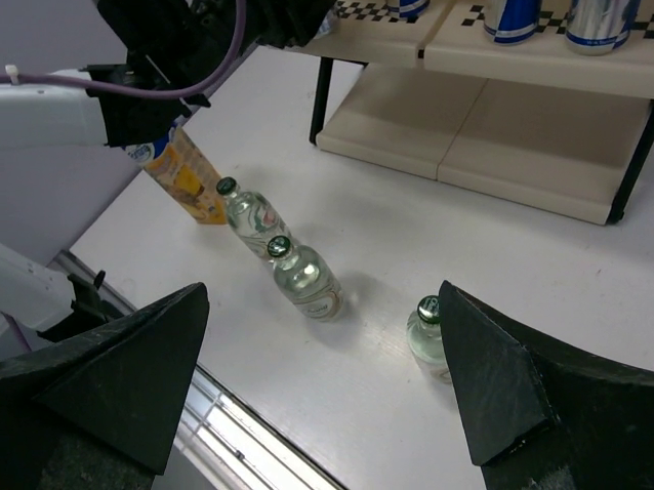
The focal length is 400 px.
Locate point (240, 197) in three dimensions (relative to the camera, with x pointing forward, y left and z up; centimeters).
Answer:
(52.5, 11.2, 6.2)

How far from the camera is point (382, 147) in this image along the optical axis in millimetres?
655

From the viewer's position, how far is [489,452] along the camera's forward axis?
0.320 ft

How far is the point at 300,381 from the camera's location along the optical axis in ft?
1.742

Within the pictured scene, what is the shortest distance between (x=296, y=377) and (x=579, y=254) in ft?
1.301

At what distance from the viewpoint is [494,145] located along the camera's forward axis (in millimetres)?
590

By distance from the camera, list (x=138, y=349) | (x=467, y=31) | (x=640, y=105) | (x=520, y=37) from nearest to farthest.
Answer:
(x=138, y=349) → (x=520, y=37) → (x=467, y=31) → (x=640, y=105)

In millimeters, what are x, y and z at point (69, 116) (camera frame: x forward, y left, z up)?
(365, 233, 117)

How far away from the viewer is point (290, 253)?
441 mm

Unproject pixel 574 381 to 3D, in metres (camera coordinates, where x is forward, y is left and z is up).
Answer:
(0.062, -0.039, -0.022)

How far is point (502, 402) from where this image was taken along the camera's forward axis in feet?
0.292

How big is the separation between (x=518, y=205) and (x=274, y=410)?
432mm

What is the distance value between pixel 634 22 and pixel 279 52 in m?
0.739

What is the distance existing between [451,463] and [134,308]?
21.19 inches

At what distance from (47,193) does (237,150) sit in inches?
13.96

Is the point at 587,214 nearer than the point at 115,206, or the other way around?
the point at 587,214

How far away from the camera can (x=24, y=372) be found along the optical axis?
71mm

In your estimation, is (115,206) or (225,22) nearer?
(225,22)

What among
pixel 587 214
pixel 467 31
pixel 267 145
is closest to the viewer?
pixel 467 31

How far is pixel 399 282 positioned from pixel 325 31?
0.337m

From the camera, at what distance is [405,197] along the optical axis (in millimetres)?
623

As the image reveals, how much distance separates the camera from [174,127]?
1.896 ft
